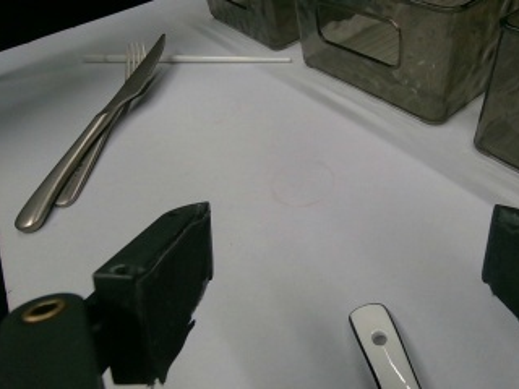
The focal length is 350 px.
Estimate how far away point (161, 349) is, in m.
0.07
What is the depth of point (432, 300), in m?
0.16
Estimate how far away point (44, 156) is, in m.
0.28
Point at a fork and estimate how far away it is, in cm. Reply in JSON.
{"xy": [70, 192], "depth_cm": 24.0}
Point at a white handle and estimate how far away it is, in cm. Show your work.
Location: (373, 328)
Opposite edges: (365, 358), (401, 342)
Apparent size = √((401 − 365)² + (358 − 342)²) = 39 px
Physical size ≈ 1.5 cm
Distance = focal length × physical size / apparent size = 350 × 1.5 / 39 = 13.5 cm
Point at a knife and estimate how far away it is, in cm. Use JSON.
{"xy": [36, 208], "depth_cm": 22.8}
